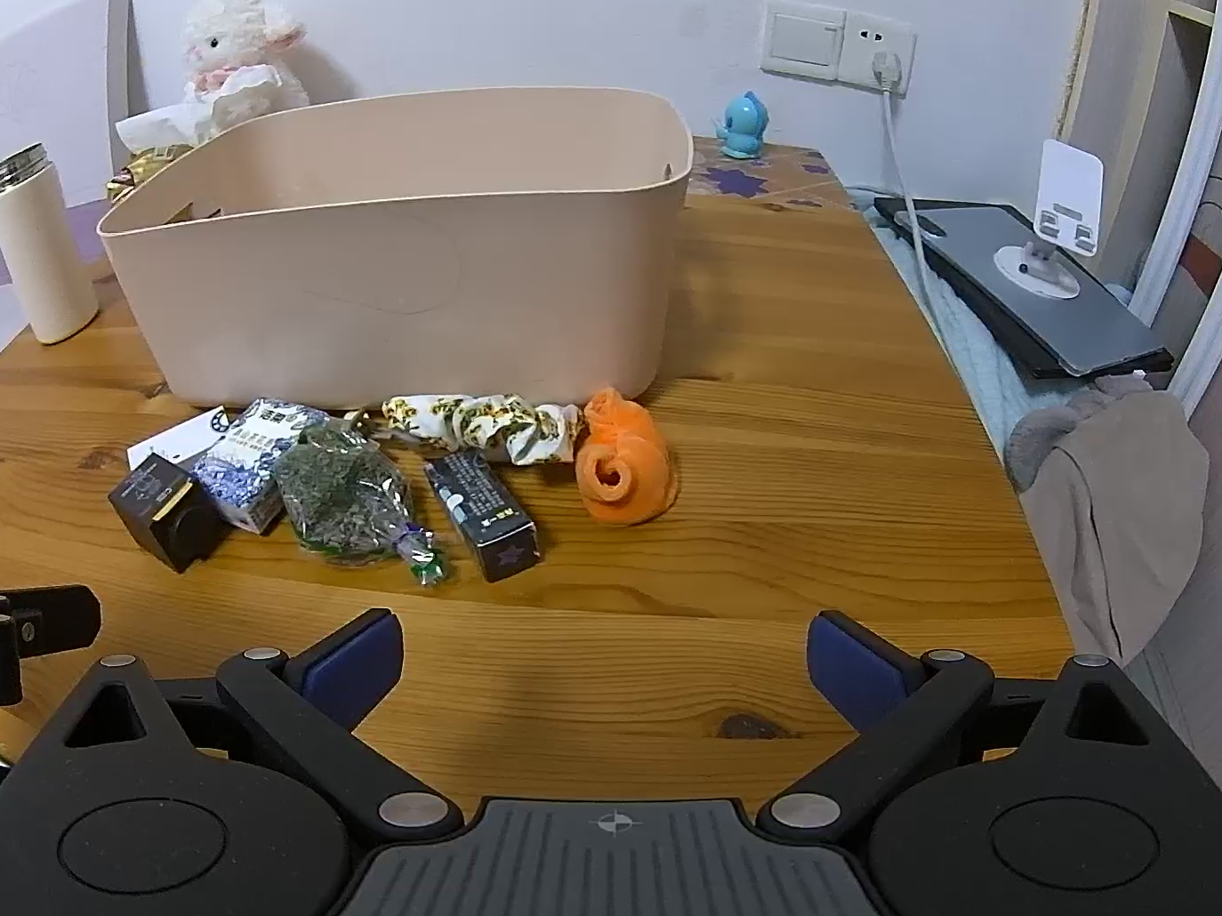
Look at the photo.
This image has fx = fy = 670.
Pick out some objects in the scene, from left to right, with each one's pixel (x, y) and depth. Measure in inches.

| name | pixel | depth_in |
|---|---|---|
| small black box | [164, 509] | 8.8 |
| blue and white packet | [237, 471] | 9.9 |
| clear bag of herbs | [345, 501] | 9.7 |
| beige plastic bin | [357, 253] | 9.3 |
| small black box | [502, 537] | 9.2 |
| orange scrunchie | [626, 475] | 10.0 |
| blue toy figurine | [746, 118] | 23.5 |
| gray cloth | [1113, 503] | 16.3 |

